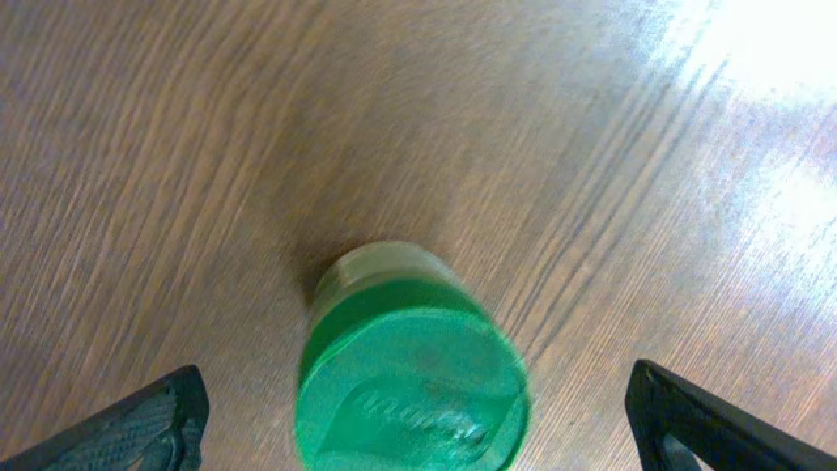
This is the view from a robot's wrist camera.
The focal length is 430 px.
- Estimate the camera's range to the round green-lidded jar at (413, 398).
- It's 11.2 cm away.
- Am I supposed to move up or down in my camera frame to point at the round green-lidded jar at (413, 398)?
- Looks like down.
